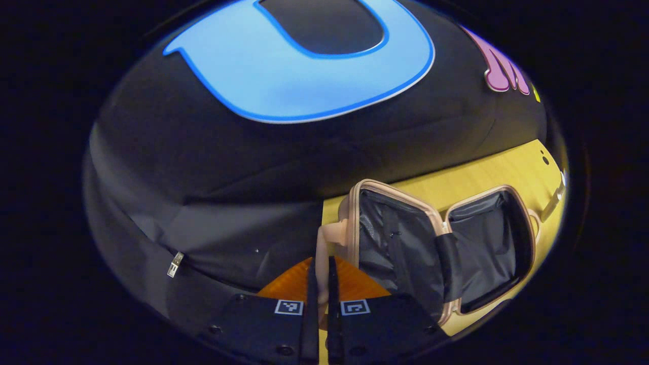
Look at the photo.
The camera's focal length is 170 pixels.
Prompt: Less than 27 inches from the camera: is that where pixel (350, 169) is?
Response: Yes.

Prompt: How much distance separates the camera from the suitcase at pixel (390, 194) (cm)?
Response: Roughly 21.3 centimetres.

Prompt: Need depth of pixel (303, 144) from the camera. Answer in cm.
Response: Roughly 22.9 centimetres.

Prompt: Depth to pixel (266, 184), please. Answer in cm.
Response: Roughly 32.1 centimetres.

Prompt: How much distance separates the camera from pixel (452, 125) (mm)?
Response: Roughly 205 millimetres.

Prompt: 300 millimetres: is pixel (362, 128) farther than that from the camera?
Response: No.

